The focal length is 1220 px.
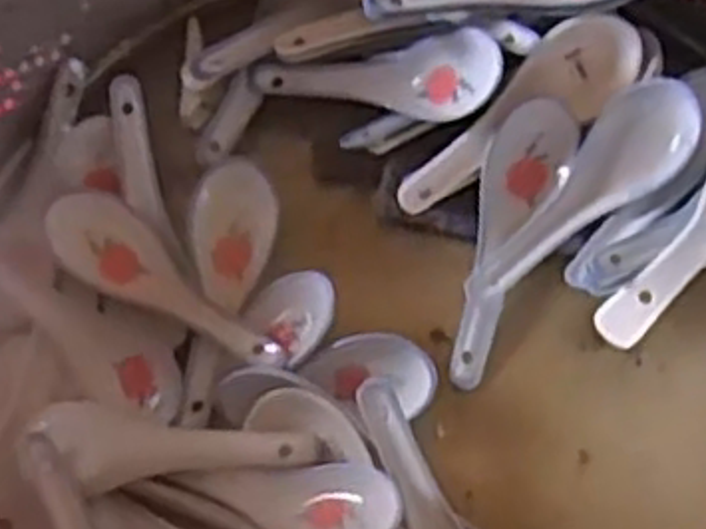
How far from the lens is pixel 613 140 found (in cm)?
51.7

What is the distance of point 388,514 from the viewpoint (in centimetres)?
45.2

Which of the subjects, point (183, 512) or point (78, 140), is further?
point (78, 140)

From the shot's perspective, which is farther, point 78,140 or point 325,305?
point 78,140

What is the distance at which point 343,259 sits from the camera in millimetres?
556

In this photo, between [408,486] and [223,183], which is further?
[223,183]

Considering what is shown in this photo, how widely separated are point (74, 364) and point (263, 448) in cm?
9.5

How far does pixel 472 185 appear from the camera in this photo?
52.6 centimetres

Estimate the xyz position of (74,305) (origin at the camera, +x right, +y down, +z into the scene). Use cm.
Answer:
(-11.9, 1.8, 52.6)

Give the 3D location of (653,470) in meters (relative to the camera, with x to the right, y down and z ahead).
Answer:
(0.123, 0.084, 0.491)

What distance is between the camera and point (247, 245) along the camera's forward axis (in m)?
0.541

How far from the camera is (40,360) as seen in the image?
0.522 meters

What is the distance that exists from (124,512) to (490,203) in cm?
19.9

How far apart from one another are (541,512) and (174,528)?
0.481ft

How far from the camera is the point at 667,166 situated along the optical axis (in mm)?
512

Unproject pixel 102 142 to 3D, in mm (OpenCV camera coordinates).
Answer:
(-112, -55, 557)

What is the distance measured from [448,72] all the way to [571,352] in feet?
0.444

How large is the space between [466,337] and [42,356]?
0.588 feet

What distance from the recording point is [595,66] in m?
0.532

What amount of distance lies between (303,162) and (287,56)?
0.160 ft

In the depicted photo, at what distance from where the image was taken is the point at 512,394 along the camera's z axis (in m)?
0.510
